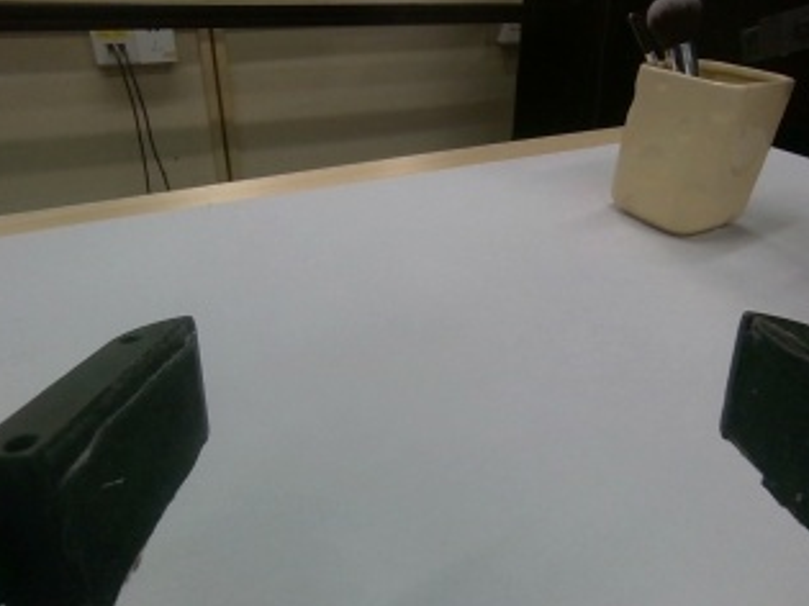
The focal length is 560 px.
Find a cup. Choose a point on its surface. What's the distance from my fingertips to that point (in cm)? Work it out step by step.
Where the fingertips would meet: pixel (459, 333), depth: about 11.2 cm
Cup: pixel (697, 147), depth: about 37.0 cm
Forward = object depth - fingertip depth = 37.0 - 11.2 = 25.8 cm
Right of the fingertips: about 18.4 cm
Down from the fingertips: about -10.9 cm
Straight-line distance = sqrt(forward^2 + right^2 + down^2) = sqrt(25.8^2 + 18.4^2 + (-10.9)^2) = 33.5 cm
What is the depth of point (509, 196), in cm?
45.7
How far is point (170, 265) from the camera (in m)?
0.339
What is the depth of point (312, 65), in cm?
148.0
